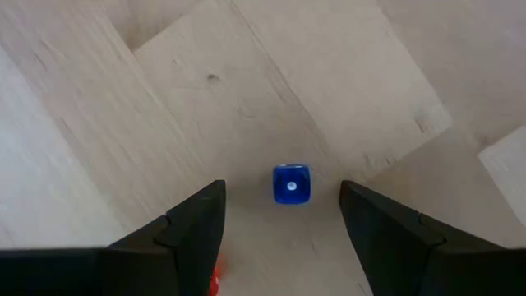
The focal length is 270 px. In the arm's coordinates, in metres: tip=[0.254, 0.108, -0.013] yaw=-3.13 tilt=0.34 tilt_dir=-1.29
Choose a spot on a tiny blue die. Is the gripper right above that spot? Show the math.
Tiny blue die: at (291, 184)
Going straight down, the gripper lands at: (287, 191)
Error right in the image ≈ 0.001 m
Error up in the image ≈ 0.005 m
Image right, in the arm's axes = (cos(yaw), sin(yaw)) = (cos(-3.13), sin(-3.13)) = (-1.000, -0.012)
Image up, in the arm's axes = (-sin(yaw), cos(yaw)) = (0.012, -1.000)
Move = error right × image right + error up × image up = 0.001 × (-1.000, -0.012) + 0.005 × (0.012, -1.000) = (-0.001, -0.005) m
New position = tip + move = (0.254, 0.108) + (-0.001, -0.005) = (0.253, 0.103) m
Distance to move = √((-0.001)² + (-0.005)²) = 0.005 m
Lined up (within 0.02 m)? 0.005 < 0.02, so yes
